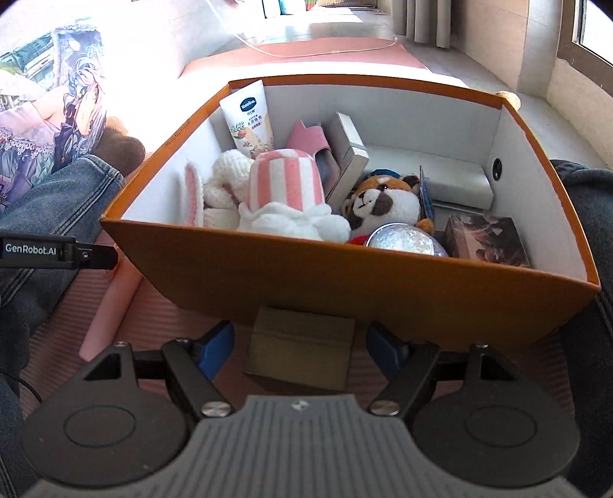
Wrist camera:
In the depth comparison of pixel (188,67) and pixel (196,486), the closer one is pixel (196,486).
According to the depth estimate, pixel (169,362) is 7.4 cm from the camera.
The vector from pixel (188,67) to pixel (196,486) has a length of 106.5 cm.
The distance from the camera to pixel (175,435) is 4.6 cm.
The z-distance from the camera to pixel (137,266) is 18.3 cm.
